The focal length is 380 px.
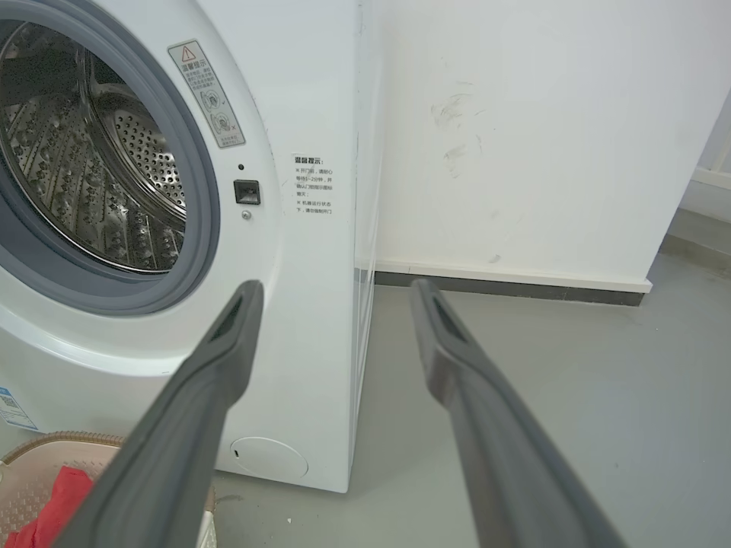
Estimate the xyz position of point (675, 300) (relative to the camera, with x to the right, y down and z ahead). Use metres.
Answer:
(0.818, 0.069, 1.039)

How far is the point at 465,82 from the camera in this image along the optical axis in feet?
2.599

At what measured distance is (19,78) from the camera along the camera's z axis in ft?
1.458

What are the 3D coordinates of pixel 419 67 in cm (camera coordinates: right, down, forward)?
(11.1, -43.4, 78.7)

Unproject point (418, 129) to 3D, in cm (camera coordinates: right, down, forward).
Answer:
(11.8, -32.8, 85.2)

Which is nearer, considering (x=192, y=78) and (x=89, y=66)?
(x=192, y=78)

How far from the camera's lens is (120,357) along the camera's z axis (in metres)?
0.468

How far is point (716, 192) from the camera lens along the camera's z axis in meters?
1.306

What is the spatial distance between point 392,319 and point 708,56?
81.7cm

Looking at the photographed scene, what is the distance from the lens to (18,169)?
1.485 ft

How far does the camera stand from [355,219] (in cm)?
32.0

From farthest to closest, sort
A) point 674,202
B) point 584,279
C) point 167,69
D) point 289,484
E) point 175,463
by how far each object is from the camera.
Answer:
1. point 584,279
2. point 674,202
3. point 289,484
4. point 167,69
5. point 175,463

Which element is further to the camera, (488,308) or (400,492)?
(488,308)

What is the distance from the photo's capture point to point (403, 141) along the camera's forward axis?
34.23 inches

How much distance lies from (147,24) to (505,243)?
0.876 m

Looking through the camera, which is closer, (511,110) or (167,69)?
(167,69)

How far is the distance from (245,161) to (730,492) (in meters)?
0.859

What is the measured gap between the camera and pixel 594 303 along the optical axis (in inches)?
40.17

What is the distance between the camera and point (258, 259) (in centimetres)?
36.7

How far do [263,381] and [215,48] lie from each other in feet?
1.122

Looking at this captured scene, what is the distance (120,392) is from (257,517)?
0.897 ft

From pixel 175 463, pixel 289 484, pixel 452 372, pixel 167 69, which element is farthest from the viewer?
pixel 289 484

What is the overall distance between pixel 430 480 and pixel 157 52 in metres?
0.661
